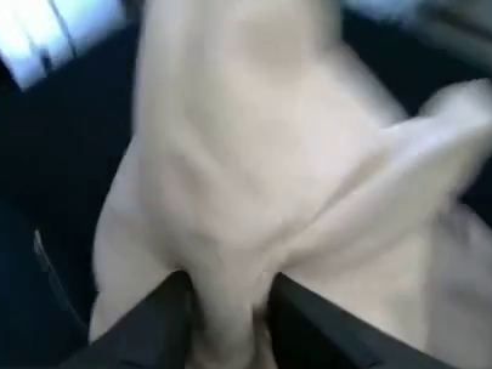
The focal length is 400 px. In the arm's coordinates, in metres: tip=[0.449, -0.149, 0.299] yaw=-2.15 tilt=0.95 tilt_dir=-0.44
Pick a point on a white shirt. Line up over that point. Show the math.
White shirt: pixel (227, 297)
Spot straight below the gripper: (226, 287)
Offset right in the picture ≈ 0.000 m
Offset up in the picture ≈ -0.008 m
Picture right, in the arm's axes = (cos(yaw), sin(yaw)) = (cos(-2.15), sin(-2.15)) = (-0.547, -0.837)
Picture up, in the arm's axes = (-sin(yaw), cos(yaw)) = (0.837, -0.547)
Move = offset right × picture right + offset up × picture up = 0.000 × (-0.547, -0.837) + (-0.008) × (0.837, -0.547) = (-0.007, 0.004) m
Goal = tip + move = (0.449, -0.149) + (-0.007, 0.004) = (0.442, -0.145) m
Distance to move = √((-0.007)² + 0.004²) = 0.008 m
Already lined up (within 0.02 m)? 0.008 < 0.02, so yes
